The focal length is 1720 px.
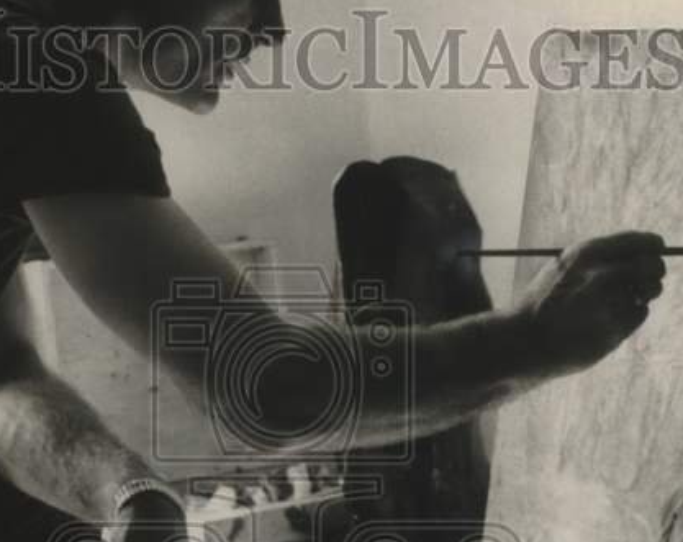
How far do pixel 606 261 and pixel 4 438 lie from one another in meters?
0.67

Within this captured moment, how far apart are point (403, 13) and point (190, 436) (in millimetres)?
502

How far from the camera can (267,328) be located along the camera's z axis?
1818 millimetres

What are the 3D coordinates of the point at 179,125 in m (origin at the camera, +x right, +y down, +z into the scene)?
(-0.17, -0.15, 1.82)

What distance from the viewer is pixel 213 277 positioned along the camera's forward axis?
1.81 meters

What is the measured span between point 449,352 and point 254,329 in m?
0.21

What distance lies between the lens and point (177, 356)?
180cm

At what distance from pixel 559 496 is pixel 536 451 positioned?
6cm

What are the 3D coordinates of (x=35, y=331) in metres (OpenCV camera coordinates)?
(-0.32, 0.06, 1.80)

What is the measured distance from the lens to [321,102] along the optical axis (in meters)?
1.84

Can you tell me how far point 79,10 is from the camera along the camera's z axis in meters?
1.83

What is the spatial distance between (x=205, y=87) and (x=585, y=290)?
460 millimetres

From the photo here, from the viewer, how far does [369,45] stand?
1847mm

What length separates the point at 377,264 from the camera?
6.03 feet

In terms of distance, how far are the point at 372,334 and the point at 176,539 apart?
0.30 m

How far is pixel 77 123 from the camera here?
180 cm

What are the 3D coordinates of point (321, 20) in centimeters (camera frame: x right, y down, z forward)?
(-2, -26, 185)

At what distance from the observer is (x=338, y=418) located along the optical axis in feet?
5.99
